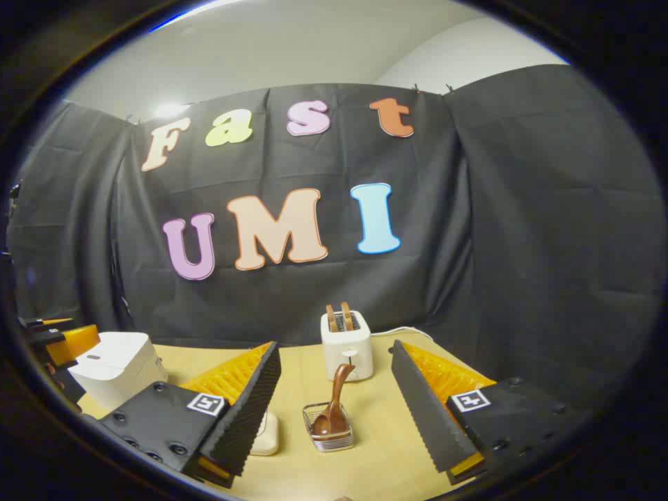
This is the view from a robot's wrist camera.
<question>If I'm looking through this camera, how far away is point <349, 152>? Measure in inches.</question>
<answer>35.0</answer>
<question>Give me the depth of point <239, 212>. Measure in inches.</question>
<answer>32.2</answer>
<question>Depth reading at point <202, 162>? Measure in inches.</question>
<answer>31.3</answer>
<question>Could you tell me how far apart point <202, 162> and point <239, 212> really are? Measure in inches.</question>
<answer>13.7</answer>
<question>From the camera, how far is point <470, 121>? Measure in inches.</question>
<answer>29.9</answer>
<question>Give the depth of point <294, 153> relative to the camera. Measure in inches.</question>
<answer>33.8</answer>
